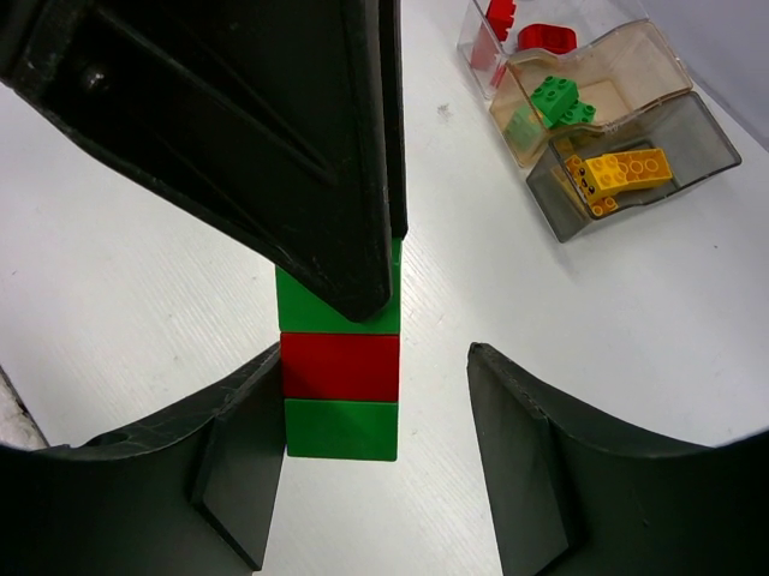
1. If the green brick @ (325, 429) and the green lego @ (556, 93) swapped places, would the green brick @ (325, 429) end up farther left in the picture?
No
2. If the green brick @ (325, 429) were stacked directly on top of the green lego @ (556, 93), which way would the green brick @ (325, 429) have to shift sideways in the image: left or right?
Right
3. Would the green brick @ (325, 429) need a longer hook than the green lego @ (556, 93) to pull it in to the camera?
No
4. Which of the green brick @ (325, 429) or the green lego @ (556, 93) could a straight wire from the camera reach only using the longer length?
The green lego
